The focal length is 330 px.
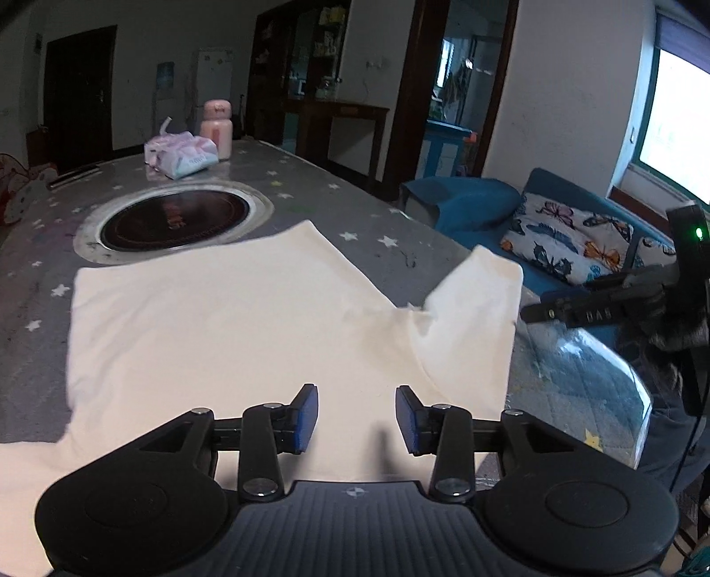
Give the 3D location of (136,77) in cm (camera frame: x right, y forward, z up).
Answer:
(-292.4, 278.4, 311.8)

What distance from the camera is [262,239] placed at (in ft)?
1.21

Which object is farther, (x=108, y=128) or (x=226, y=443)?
(x=108, y=128)

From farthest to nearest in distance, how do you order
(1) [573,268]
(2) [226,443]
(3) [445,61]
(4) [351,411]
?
(3) [445,61] > (1) [573,268] > (4) [351,411] > (2) [226,443]

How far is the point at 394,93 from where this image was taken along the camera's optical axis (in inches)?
84.83

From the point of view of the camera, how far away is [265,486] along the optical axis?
0.200 feet

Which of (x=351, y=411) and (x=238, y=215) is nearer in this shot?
(x=351, y=411)

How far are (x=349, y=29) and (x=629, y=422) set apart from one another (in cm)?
336.9

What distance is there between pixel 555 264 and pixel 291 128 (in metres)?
3.36

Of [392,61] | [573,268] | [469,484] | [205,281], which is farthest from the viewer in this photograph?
[392,61]

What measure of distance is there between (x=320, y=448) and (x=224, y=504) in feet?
0.44

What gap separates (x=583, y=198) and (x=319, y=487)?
177.2cm

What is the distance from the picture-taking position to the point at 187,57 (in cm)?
300.7

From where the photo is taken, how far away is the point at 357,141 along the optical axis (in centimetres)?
264.1

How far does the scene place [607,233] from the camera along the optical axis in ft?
3.85

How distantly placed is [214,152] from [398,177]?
7.109 feet

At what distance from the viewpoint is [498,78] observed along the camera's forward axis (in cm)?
149.5

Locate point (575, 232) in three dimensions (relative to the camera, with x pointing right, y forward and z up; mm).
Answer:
(1012, 1253, 370)

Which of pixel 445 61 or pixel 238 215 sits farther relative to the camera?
pixel 445 61

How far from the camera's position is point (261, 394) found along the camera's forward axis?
0.20 metres

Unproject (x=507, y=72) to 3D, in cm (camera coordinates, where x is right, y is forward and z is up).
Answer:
(90.0, 142.8, 143.3)

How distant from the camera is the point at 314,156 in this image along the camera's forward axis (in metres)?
3.17

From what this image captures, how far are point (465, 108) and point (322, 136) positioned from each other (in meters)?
1.86
